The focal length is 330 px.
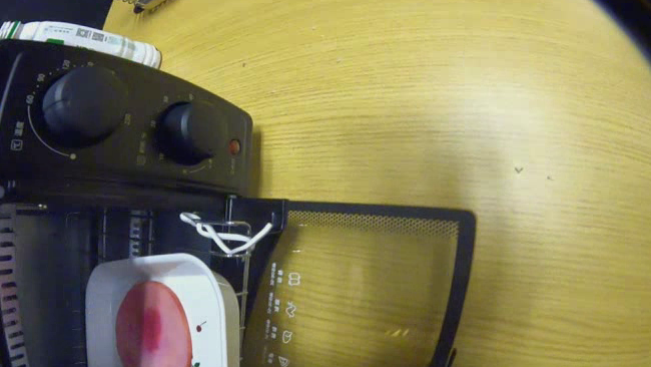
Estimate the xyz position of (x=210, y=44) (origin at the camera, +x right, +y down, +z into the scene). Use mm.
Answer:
(-100, -165, 290)

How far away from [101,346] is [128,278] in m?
0.067

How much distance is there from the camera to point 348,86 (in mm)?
226

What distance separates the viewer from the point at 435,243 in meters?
0.185

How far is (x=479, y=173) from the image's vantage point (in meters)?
0.185

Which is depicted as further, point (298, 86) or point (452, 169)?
point (298, 86)

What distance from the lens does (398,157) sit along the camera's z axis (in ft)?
0.678

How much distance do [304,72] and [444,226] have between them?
0.519 feet

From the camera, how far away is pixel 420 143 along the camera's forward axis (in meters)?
0.202

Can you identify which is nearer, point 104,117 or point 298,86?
point 104,117

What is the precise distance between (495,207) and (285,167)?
0.478 ft

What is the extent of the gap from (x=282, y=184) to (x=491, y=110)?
15.8 cm

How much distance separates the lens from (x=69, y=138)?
0.336ft

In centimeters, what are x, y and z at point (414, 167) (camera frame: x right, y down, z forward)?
(5.6, -1.3, 20.2)

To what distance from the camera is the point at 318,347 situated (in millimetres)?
198

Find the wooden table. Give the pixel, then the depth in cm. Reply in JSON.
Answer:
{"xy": [435, 75], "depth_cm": 20.1}

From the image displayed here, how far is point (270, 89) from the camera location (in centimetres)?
25.3

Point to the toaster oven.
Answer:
(34, 206)
